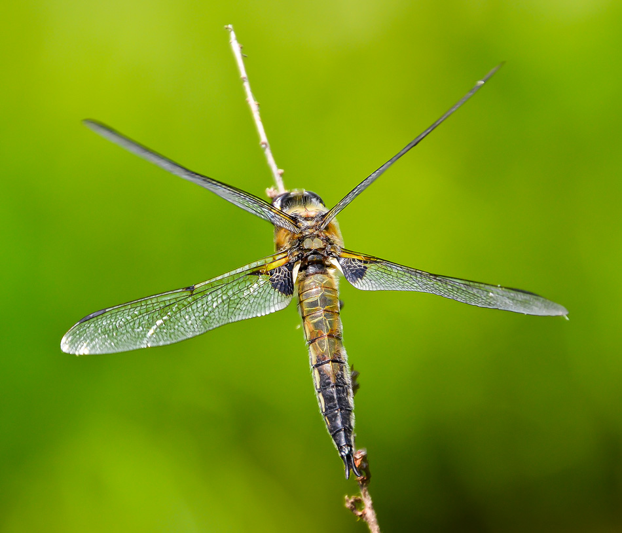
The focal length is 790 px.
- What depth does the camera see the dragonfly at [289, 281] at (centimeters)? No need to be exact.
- 11 cm
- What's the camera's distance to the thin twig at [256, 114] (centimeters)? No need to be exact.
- 12 cm
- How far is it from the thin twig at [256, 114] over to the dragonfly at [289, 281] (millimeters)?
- 26 mm
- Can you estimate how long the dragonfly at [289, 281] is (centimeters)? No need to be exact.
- 7 cm
